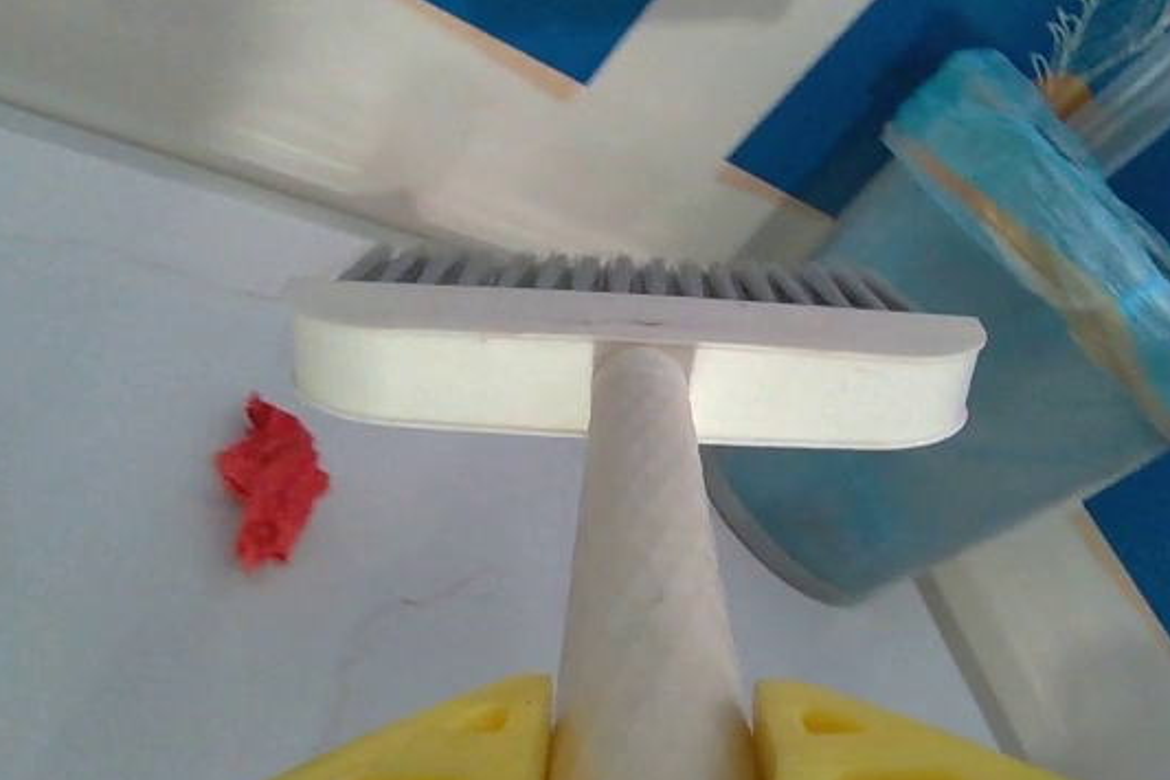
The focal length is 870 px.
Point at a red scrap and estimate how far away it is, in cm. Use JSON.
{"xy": [273, 473], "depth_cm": 33.1}
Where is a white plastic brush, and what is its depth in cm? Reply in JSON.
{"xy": [653, 359], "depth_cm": 17.1}
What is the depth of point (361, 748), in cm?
7.8
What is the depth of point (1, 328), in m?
0.325
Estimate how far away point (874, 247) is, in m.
0.494
